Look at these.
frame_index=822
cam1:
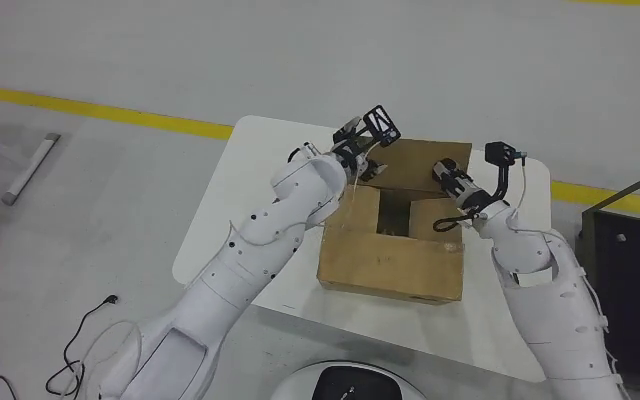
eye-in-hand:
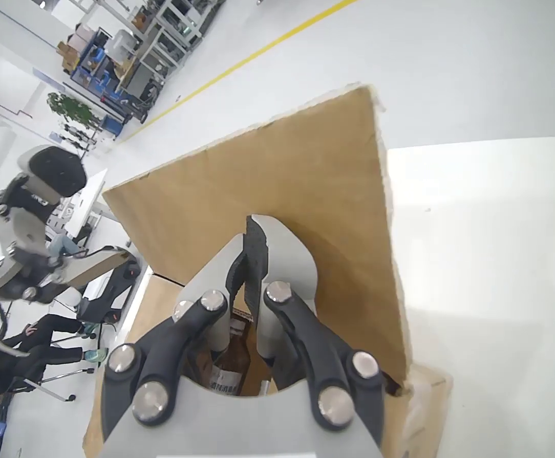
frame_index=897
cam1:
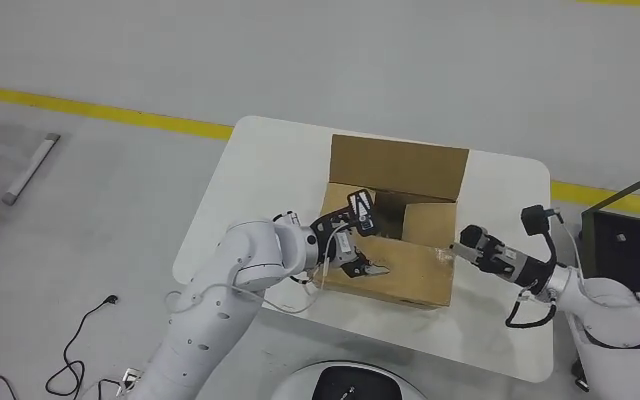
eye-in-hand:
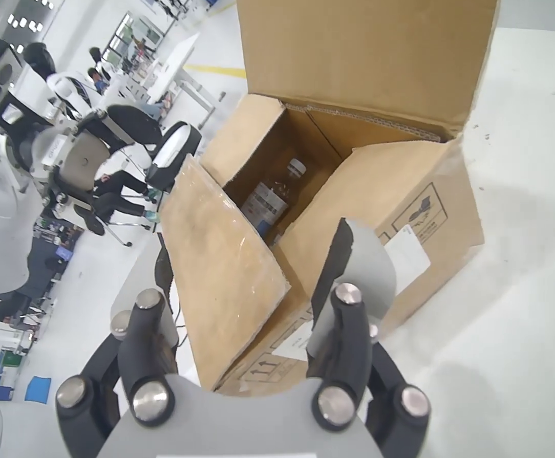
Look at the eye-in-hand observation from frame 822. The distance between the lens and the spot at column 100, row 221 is 3.51 m.
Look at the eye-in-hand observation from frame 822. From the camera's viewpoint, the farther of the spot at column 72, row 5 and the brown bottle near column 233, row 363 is the spot at column 72, row 5.
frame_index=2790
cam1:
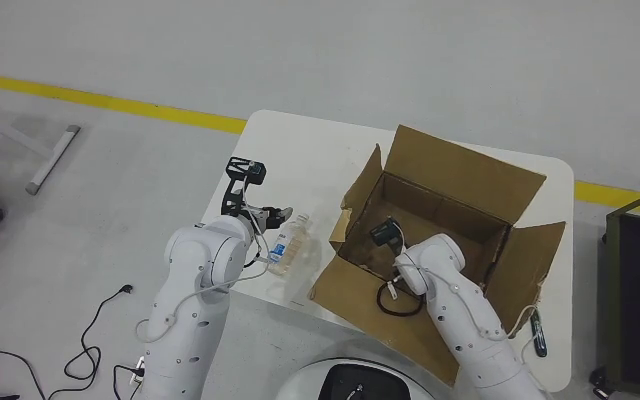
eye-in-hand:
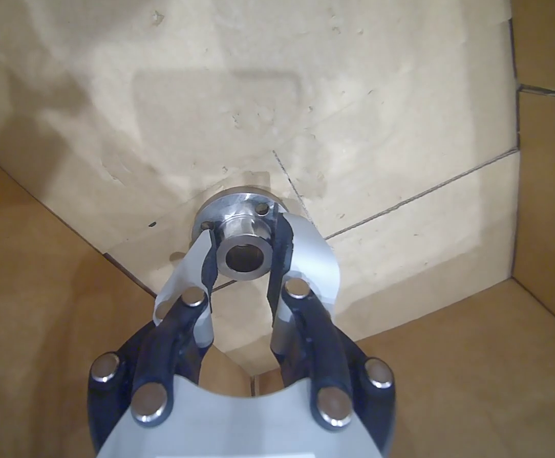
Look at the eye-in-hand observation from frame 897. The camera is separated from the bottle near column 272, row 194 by 0.37 m.
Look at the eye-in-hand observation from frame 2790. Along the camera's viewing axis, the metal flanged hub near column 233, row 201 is 0.12 m out.
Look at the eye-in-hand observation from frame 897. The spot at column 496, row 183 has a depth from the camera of 0.25 m.
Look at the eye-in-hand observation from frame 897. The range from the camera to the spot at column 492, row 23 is 0.11 m.
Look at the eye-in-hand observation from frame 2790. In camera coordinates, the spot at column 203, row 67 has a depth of 0.09 m.
